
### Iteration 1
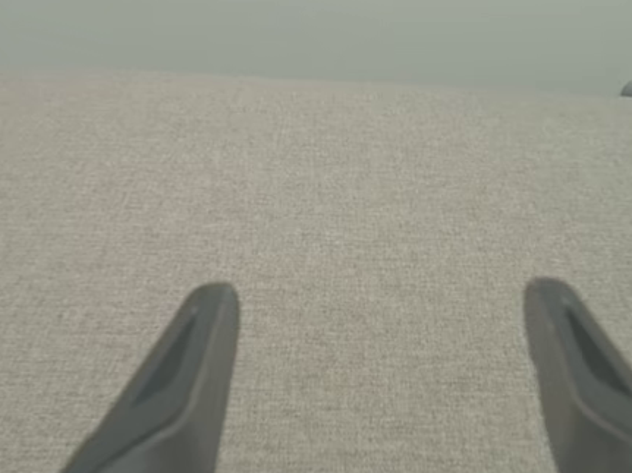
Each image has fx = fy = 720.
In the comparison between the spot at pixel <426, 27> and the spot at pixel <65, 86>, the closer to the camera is the spot at pixel <65, 86>.
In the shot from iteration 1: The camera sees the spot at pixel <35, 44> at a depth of 0.751 m.

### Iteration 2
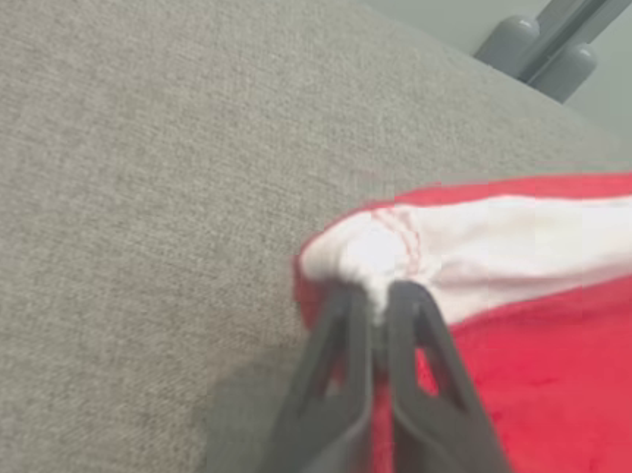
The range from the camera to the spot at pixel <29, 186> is 0.160 m.

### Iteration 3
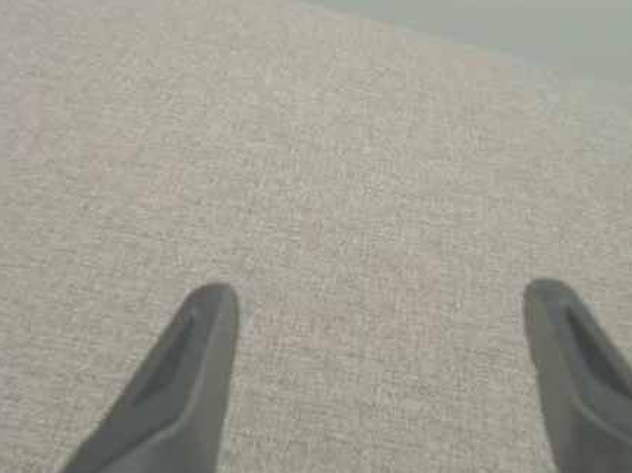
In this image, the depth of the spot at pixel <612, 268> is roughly 0.250 m.
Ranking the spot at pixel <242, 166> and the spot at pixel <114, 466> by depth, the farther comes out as the spot at pixel <242, 166>.
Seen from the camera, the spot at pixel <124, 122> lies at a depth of 0.280 m.
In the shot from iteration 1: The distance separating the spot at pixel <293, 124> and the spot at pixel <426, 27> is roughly 0.390 m.
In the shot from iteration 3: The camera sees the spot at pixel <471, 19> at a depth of 0.705 m.

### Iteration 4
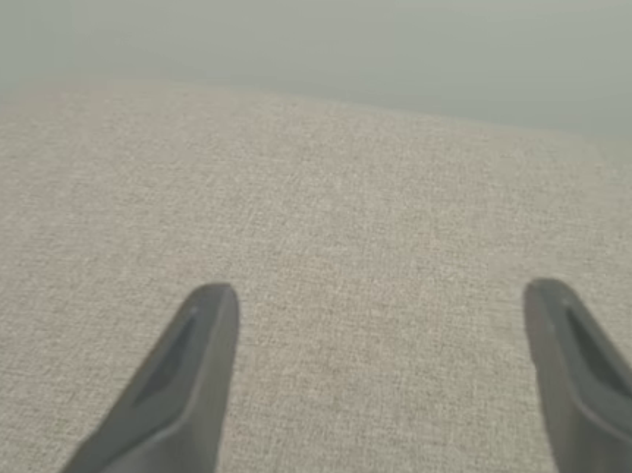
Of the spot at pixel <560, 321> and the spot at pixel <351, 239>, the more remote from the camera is the spot at pixel <351, 239>.
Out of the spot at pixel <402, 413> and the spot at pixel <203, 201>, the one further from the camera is the spot at pixel <203, 201>.
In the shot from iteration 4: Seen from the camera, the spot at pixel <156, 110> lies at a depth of 0.430 m.
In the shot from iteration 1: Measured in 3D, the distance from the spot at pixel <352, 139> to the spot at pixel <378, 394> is 0.168 m.
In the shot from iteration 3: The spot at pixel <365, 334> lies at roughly 0.214 m from the camera.
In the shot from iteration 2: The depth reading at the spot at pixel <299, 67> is 0.229 m.
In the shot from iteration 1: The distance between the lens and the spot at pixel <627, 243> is 0.282 m.
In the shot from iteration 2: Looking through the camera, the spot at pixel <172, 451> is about 0.140 m away.
